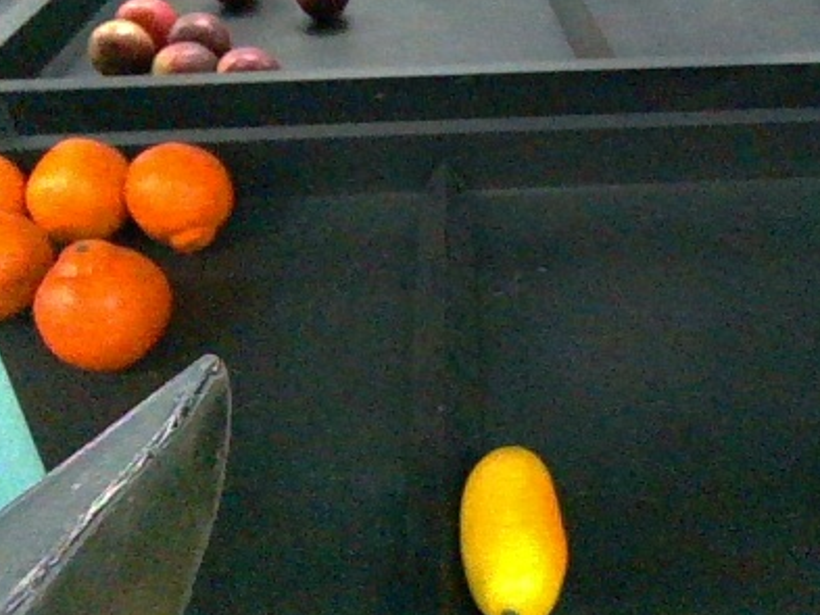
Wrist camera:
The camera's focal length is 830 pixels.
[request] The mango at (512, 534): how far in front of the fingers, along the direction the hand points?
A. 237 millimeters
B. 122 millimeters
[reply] A
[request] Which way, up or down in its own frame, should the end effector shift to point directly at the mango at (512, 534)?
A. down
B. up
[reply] A
